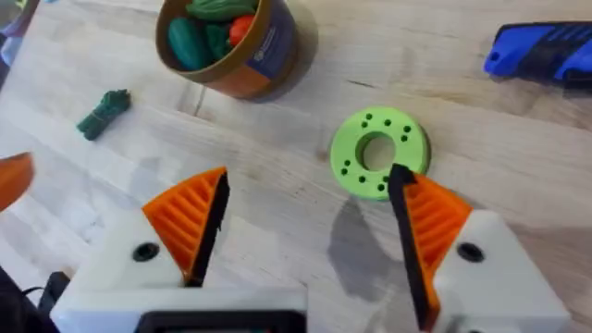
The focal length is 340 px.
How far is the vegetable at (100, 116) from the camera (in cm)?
53.7
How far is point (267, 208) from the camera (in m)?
0.37
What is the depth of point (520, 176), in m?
0.27
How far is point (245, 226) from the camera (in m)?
0.38
